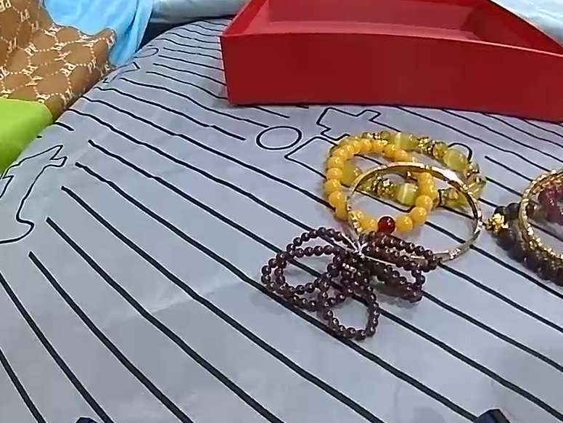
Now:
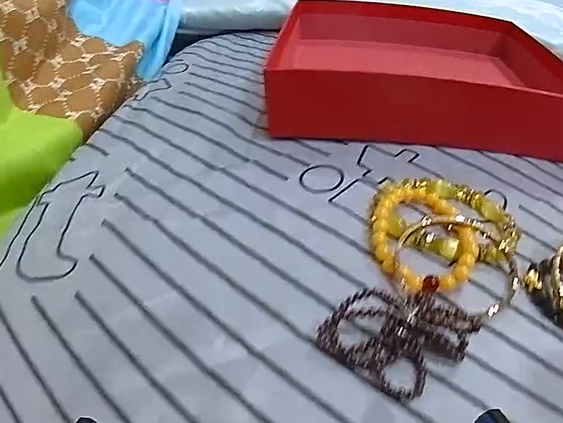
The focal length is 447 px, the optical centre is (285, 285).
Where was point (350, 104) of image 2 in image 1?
[308, 66]
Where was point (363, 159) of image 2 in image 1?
[322, 119]
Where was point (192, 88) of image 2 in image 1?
[159, 68]
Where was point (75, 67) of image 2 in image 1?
[48, 54]
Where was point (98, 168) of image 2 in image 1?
[62, 142]
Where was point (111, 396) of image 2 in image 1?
[54, 348]
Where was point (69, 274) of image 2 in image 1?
[25, 236]
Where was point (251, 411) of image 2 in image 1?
[190, 355]
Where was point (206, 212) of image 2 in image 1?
[161, 172]
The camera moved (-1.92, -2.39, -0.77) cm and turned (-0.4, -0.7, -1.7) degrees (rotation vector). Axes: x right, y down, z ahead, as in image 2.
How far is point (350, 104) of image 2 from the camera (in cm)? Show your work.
In image 1: (308, 66)
Lens distortion: too large to triangulate
Estimated depth ~ 25.9 cm
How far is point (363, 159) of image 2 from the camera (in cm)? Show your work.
In image 1: (322, 119)
Lens distortion: too large to triangulate
Estimated depth ~ 26.5 cm
